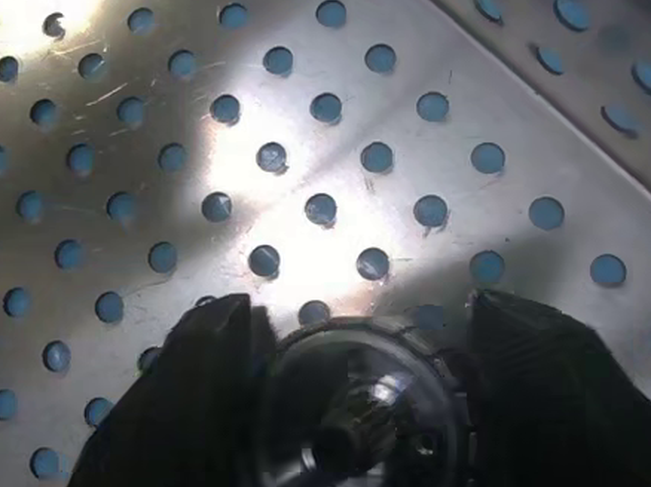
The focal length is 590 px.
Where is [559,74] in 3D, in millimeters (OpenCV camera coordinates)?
(43, -31, 110)

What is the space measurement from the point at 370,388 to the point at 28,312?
72mm

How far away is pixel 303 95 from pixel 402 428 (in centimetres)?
6.6

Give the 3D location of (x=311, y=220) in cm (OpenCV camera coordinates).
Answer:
(-0.3, -0.4, 11.2)

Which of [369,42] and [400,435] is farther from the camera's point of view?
[369,42]

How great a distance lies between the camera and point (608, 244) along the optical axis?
10.3 cm

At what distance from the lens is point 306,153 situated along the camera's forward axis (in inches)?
4.52

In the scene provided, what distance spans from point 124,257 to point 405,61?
0.221 feet

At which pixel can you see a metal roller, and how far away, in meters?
(363, 431), 0.088 meters

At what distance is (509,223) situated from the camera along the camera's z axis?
10.7 centimetres

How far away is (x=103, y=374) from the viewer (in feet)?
0.37

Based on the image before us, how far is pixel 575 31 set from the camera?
10.9cm

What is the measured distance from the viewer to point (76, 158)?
12.1 centimetres

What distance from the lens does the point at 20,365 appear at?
0.11m

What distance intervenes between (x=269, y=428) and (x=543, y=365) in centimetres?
4.4

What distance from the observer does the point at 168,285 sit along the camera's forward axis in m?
0.11

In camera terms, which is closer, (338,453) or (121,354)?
(338,453)
